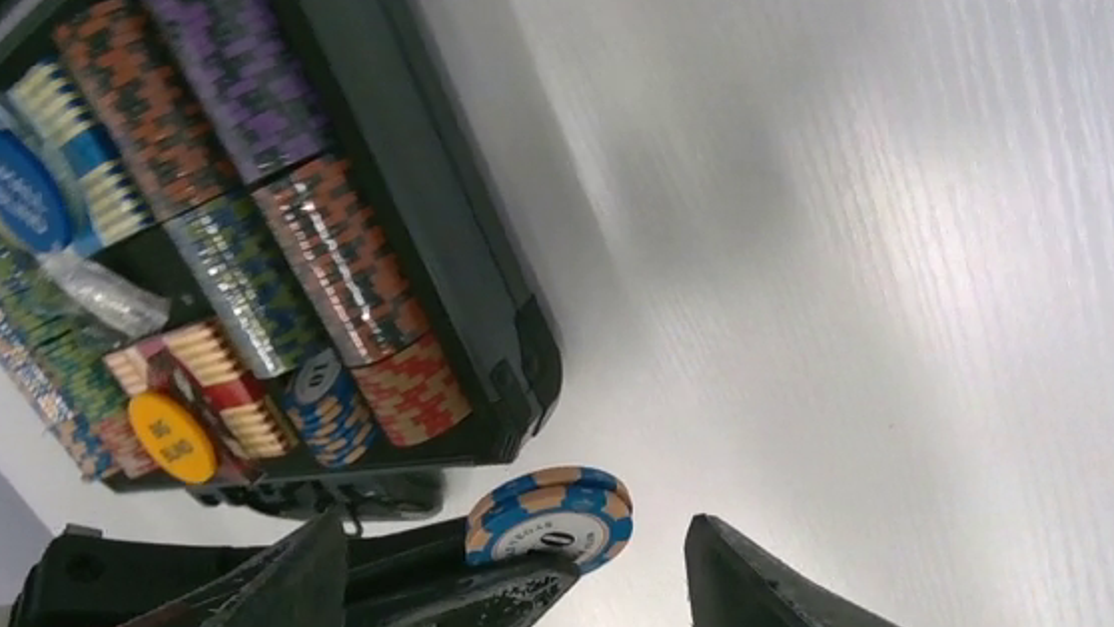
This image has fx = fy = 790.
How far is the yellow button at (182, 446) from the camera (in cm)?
35.3
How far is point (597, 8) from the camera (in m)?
0.233
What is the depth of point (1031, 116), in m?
0.197
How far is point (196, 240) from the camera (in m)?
0.276
